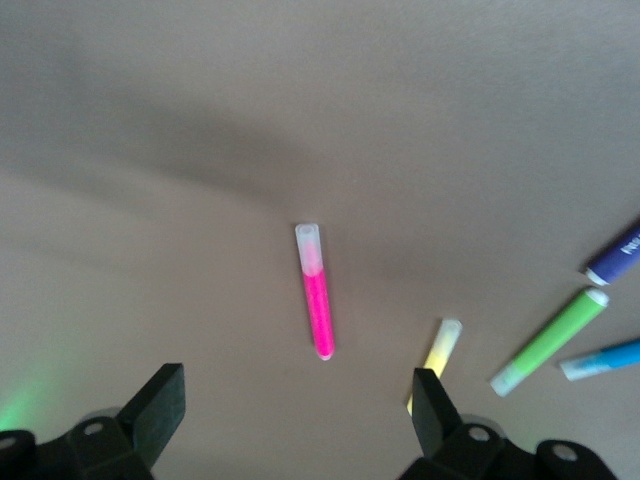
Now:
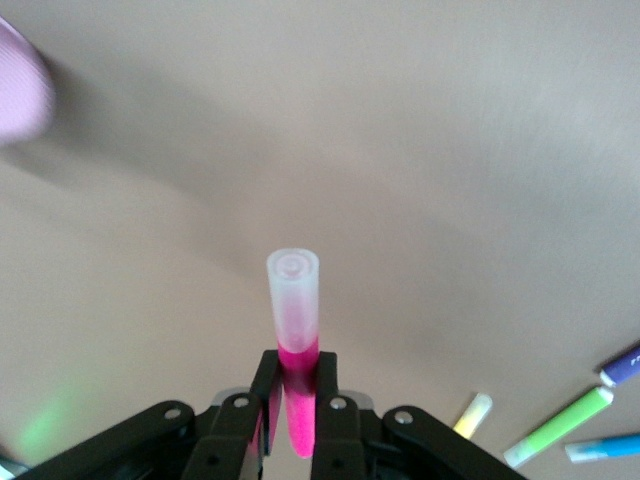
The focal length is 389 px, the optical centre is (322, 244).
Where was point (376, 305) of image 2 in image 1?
[290, 229]
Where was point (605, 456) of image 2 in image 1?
[607, 368]
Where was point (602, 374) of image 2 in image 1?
[589, 273]
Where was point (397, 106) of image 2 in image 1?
out of view
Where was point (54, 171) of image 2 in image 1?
out of view
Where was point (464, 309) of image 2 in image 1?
[400, 217]
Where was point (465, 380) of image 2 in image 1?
[424, 305]
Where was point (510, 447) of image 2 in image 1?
[495, 374]
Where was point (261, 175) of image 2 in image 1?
[83, 76]
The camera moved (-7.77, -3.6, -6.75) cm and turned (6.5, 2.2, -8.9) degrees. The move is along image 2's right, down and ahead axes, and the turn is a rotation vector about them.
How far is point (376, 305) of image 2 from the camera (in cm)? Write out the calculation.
In image 1: (290, 229)
Lens distortion: small
Corrected for the turn = (290, 229) rotated by (-6.5, -2.2, 8.9) degrees = (274, 267)
Disparity in x = 274 - 376 = -102 px
Pixels from centre = 274 - 322 = -48 px
Depth = (focal length * move right - pixels from centre * move ahead) / disparity = (389 * (-7.77) - (-48) * (-6.75)) / (-102) = (-3022.53 - 324) / (-102) = -3346.53 / (-102) = 32.8 cm
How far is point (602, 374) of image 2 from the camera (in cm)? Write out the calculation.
In image 1: (589, 273)
Lens distortion: small
Corrected for the turn = (589, 273) rotated by (-6.5, -2.2, 8.9) degrees = (562, 356)
Disparity in x = 562 - 602 = -40 px
Pixels from centre = 562 - 322 = 240 px
Depth = (focal length * move right - pixels from centre * move ahead) / disparity = (389 * (-7.77) - 240 * (-6.75)) / (-40) = (-3022.53 - (-1620)) / (-40) = -1402.53 / (-40) = 35.1 cm
